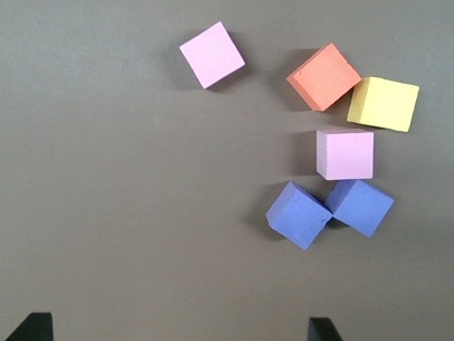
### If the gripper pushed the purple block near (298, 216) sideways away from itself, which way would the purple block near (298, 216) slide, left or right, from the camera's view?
Right

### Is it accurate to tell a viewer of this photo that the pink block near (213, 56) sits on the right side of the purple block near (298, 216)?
No

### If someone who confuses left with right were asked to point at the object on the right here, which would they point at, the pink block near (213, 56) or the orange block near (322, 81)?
The pink block

